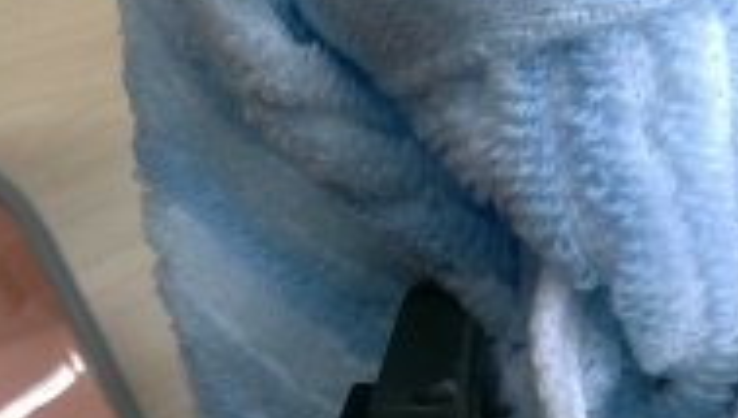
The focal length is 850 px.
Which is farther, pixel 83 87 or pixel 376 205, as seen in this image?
pixel 83 87

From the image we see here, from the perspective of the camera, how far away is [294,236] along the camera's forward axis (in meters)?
0.106

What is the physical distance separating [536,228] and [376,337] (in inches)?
1.29

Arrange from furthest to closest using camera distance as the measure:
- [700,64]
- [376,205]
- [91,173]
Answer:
1. [91,173]
2. [376,205]
3. [700,64]

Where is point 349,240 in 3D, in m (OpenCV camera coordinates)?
(-0.002, 0.004, 0.100)

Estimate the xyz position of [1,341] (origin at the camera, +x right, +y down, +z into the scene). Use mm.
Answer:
(-120, 45, 306)

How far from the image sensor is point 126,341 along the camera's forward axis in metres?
0.313

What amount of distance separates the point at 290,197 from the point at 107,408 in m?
0.223

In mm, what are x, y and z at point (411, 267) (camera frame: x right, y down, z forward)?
(5, 7, 96)

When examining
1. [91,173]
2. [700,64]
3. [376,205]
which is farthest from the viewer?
[91,173]

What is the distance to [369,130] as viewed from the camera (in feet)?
0.298

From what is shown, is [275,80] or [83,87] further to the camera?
[83,87]

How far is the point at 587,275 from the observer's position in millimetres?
77

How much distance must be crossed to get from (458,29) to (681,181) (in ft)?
0.080

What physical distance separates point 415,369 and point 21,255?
24.4 cm

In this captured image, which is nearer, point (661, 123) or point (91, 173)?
point (661, 123)

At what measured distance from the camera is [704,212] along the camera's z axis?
0.243 ft

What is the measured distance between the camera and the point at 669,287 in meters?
0.074

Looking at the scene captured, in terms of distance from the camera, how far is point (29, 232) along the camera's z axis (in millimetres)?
287

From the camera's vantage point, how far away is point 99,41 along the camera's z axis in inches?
14.13

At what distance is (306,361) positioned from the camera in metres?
0.113

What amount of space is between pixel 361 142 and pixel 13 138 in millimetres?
279
